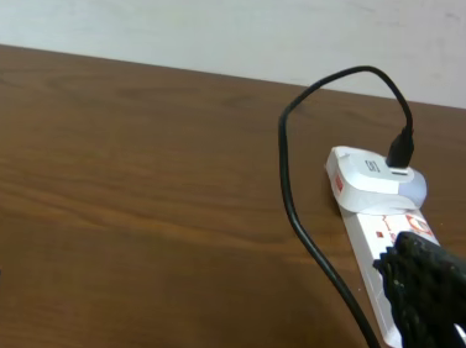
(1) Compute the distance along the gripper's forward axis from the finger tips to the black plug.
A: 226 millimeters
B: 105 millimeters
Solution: A
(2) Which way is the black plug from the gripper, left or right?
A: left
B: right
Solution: B
